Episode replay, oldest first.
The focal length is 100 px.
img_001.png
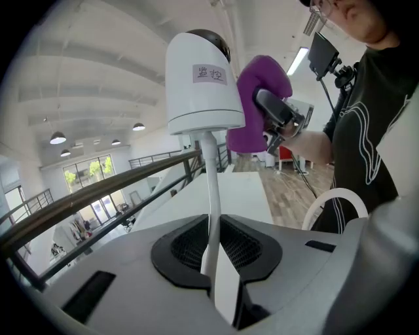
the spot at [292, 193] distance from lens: 5.9 feet
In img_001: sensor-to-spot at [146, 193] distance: 21.4 feet
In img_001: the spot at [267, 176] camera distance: 9.5 feet
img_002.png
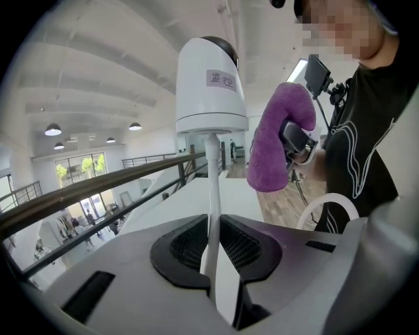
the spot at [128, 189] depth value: 19.1 feet
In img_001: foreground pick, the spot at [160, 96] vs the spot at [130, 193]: The spot at [160, 96]
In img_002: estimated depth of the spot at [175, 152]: 16.3 feet
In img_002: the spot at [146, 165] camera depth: 3.0 feet
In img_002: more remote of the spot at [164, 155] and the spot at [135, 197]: The spot at [135, 197]
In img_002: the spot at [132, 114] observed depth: 14.1 feet
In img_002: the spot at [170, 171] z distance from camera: 11.0 feet
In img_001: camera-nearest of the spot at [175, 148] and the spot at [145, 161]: The spot at [175, 148]
